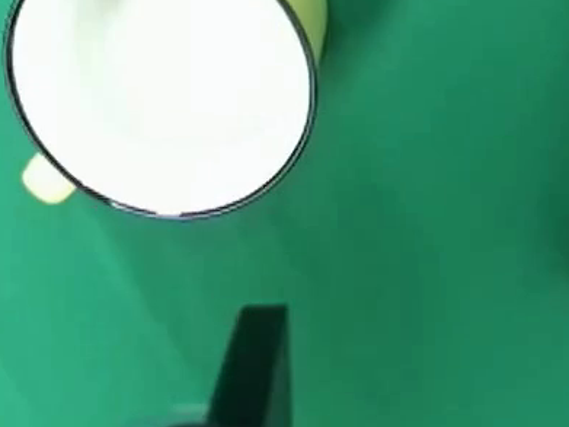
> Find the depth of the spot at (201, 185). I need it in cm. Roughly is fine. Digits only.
36
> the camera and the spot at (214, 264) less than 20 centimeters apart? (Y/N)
N
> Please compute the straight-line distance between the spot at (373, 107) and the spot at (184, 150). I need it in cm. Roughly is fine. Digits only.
9
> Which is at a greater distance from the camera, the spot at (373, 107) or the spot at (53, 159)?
spot at (373, 107)
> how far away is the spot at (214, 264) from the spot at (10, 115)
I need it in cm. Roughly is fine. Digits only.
10
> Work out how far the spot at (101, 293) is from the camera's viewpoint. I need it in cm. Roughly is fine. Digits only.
49
